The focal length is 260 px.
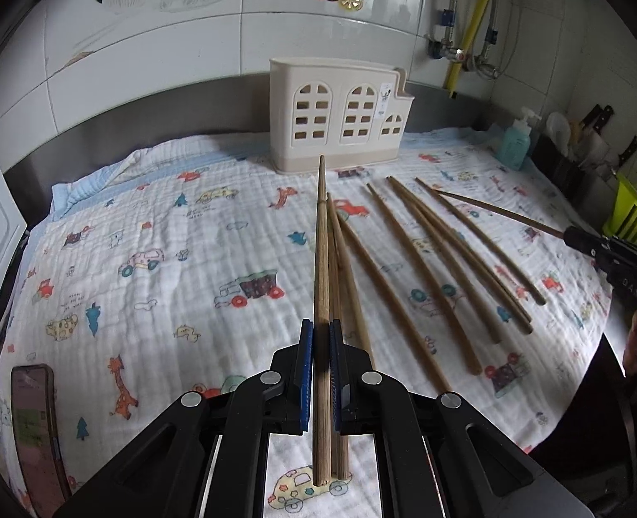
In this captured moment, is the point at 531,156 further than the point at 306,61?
Yes

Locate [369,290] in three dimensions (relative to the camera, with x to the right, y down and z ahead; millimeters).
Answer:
(41, 25, 204)

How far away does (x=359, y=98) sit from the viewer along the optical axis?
0.260m

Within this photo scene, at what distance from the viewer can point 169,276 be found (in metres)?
0.195

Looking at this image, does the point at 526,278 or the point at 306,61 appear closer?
the point at 526,278

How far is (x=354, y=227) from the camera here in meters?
0.252

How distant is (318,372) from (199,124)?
1.250ft

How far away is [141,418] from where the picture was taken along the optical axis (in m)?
0.116

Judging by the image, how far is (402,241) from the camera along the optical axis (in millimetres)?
244

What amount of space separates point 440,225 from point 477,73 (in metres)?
0.484

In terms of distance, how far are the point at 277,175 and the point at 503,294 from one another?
0.288m

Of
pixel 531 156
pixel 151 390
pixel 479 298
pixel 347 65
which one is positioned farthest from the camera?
pixel 531 156

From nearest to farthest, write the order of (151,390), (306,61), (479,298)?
(151,390)
(479,298)
(306,61)

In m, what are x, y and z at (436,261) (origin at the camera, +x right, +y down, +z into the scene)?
(0.113, 0.002, 0.230)

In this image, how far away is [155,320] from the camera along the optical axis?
6.56 inches

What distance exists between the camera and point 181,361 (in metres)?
0.150

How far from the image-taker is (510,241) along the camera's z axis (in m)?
0.267

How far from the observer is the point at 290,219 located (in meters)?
0.253

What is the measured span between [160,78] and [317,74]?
0.248 meters

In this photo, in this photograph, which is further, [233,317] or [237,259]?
[237,259]

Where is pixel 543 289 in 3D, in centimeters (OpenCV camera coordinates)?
(26.7, 3.5, 21.7)

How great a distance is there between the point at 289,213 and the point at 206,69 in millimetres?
278

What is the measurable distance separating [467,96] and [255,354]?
26.82 inches
